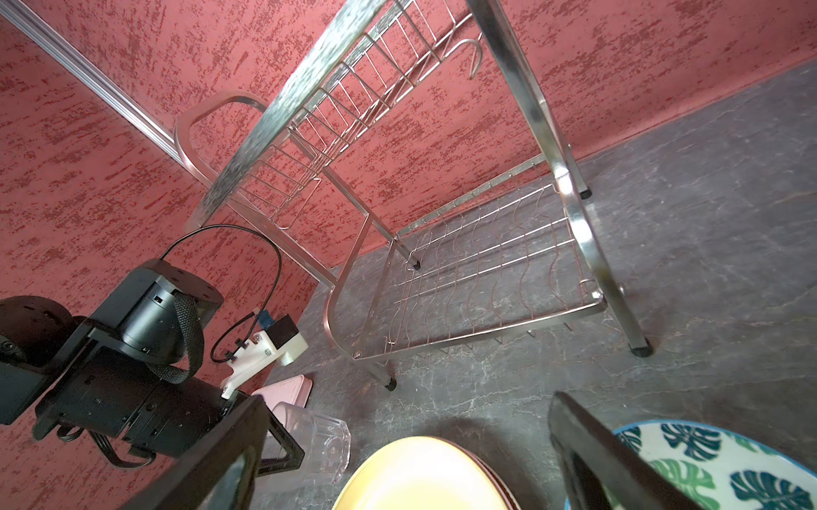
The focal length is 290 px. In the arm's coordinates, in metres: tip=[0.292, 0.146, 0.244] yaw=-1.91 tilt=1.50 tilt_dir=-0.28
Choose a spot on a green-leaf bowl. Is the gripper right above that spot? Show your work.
Green-leaf bowl: pixel (729, 468)
Where the gripper would land: below the image
Offset right in the image ≈ 0.084 m
Offset up in the image ≈ 0.016 m
Image right, in the arm's axes = (cos(yaw), sin(yaw)) = (cos(-1.91), sin(-1.91)) = (-0.333, -0.943)
Image up, in the arm's axes = (-sin(yaw), cos(yaw)) = (0.943, -0.333)
Move = offset right × image right + offset up × image up = 0.084 × (-0.333, -0.943) + 0.016 × (0.943, -0.333) = (-0.013, -0.085) m
Target = tip + move = (0.292, 0.146) + (-0.013, -0.085) = (0.279, 0.061) m
Length of the move = √((-0.013)² + (-0.085)²) = 0.086 m
Lined up (within 0.02 m)? 0.086 ≥ 0.02, so no
